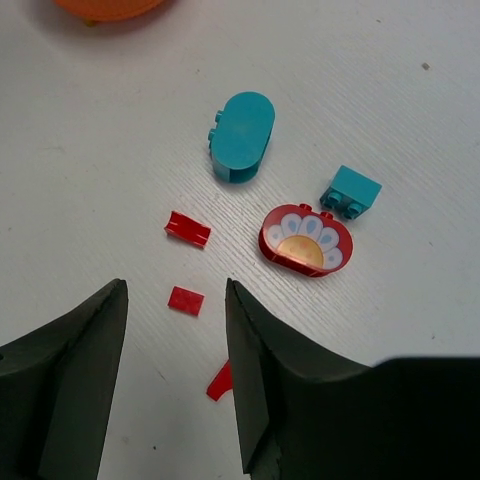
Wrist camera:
(1) Tap the small teal brick at 350,194 on its left side, camera view. Does the small teal brick at 350,194 end up farther or closer, relative to the rounded teal lego at 239,139?
Solution: farther
(2) If the photo were rotated a quarter turn clockwise, would the small teal brick at 350,194 end up nearer the top or bottom?
Solution: bottom
